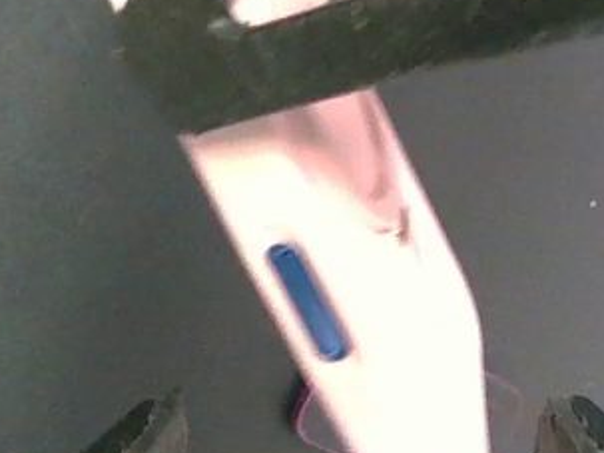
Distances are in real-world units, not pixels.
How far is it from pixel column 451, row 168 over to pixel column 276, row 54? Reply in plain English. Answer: That's roughly 328 mm.
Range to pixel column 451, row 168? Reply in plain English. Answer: Roughly 398 mm.
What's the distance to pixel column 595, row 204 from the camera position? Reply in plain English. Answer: The camera is 474 mm from pixel column 595, row 204.
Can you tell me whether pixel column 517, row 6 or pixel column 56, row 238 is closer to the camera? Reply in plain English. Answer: Pixel column 517, row 6 is nearer.
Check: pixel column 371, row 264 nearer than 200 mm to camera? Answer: yep
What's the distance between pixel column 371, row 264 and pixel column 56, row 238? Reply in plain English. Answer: Approximately 203 mm.
